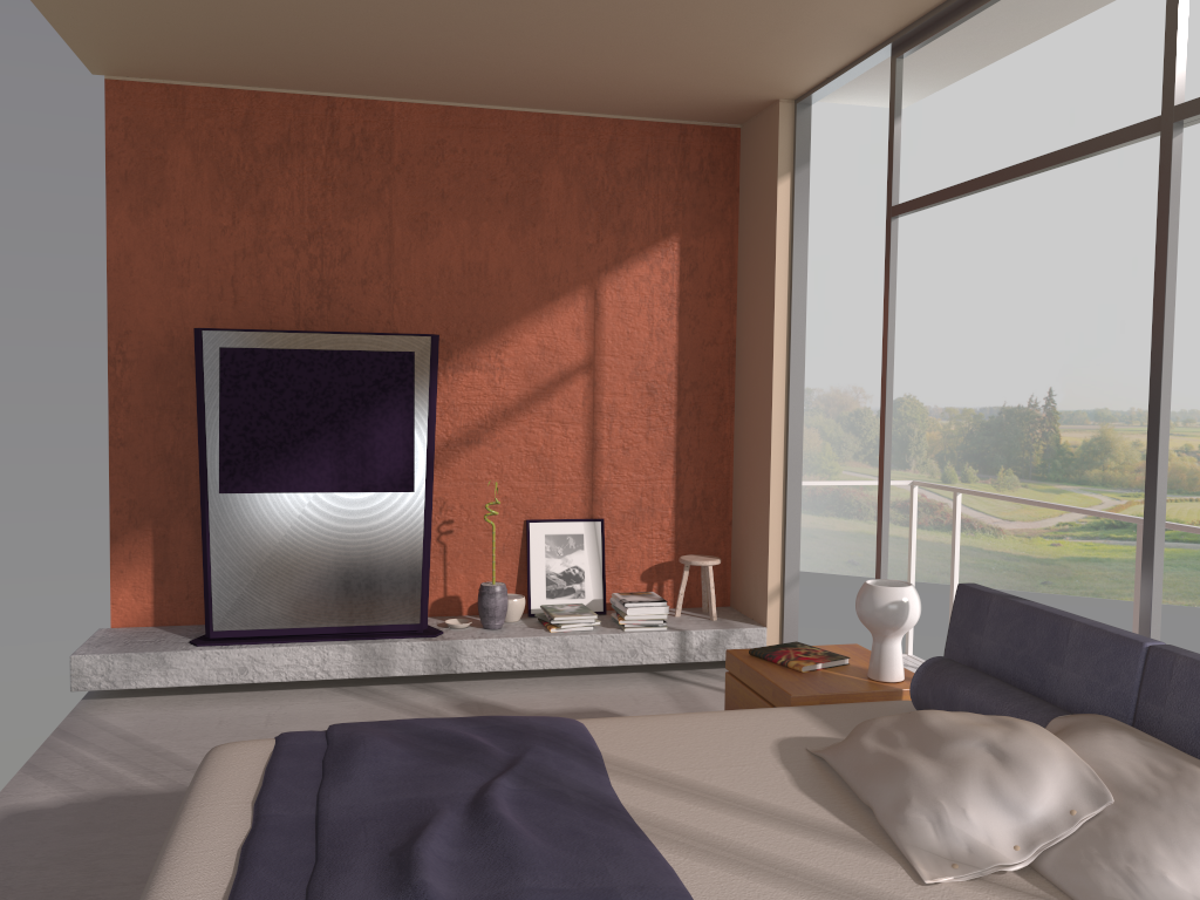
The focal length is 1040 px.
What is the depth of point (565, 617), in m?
5.724
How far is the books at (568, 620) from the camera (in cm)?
575.1
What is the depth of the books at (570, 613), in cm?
574.0
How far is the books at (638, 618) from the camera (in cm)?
578.9
